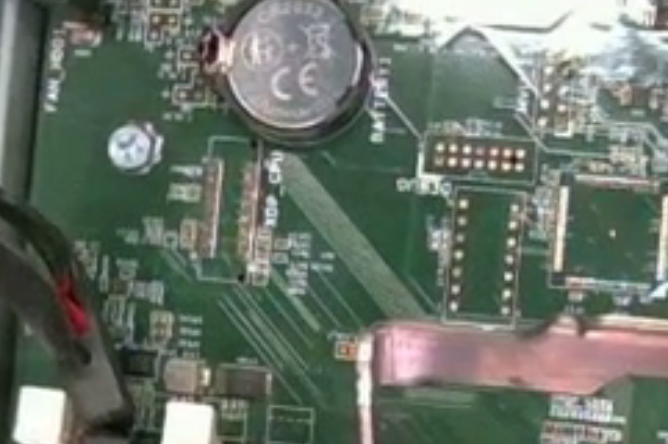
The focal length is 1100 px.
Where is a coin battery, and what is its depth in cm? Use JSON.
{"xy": [295, 65], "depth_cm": 15.4}
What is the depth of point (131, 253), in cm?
16.1
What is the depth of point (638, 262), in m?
0.161
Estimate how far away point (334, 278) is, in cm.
16.1
